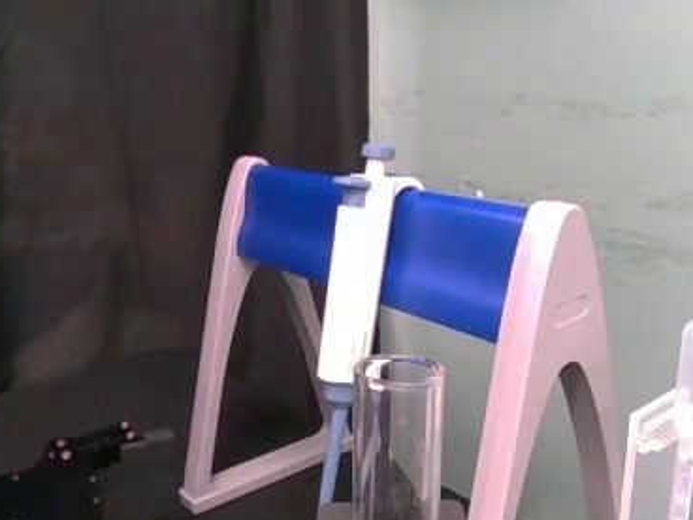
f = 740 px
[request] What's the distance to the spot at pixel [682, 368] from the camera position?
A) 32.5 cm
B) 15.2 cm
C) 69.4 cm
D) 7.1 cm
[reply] A
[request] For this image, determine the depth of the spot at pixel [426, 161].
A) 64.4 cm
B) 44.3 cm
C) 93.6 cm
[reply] C
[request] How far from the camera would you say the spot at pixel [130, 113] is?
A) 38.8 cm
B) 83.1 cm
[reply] B
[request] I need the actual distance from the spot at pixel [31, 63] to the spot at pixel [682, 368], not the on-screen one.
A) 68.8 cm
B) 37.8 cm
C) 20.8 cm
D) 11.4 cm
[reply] A
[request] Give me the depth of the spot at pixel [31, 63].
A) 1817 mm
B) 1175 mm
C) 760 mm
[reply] C
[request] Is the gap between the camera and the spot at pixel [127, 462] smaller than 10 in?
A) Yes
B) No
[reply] B
